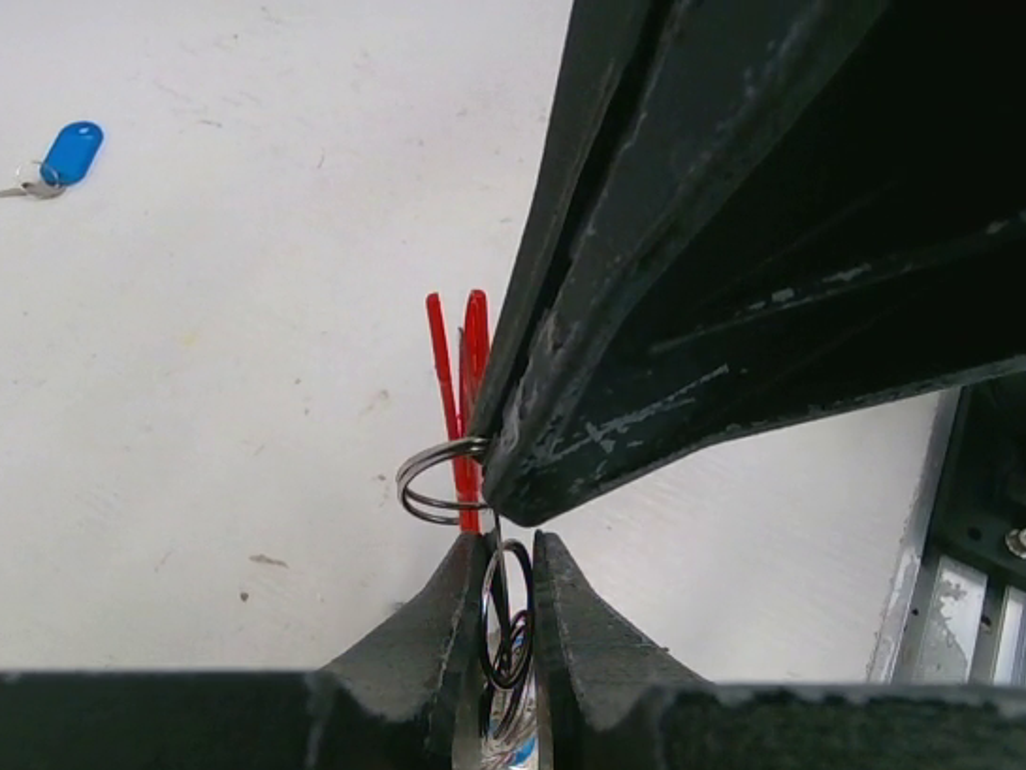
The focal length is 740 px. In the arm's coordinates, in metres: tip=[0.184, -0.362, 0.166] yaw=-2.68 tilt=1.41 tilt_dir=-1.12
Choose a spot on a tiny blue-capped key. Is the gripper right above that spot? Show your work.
Tiny blue-capped key: at (74, 149)
Going straight down, the gripper lands at: (517, 548)
Offset right in the image: about -0.226 m
Offset up in the image: about 0.272 m
Image right, in the arm's axes = (cos(yaw), sin(yaw)) = (cos(-2.68), sin(-2.68)) = (-0.895, -0.445)
Image up, in the arm's axes = (-sin(yaw), cos(yaw)) = (0.445, -0.895)
Move = offset right * image right + offset up * image up = -0.226 * (-0.895, -0.445) + 0.272 * (0.445, -0.895) = (0.323, -0.143) m
New position = tip + move = (0.184, -0.362) + (0.323, -0.143) = (0.507, -0.505) m
Distance to move = sqrt(0.323^2 + (-0.143)^2) = 0.353 m
Lined up (within 0.02 m)? 0.353 >= 0.02, so no
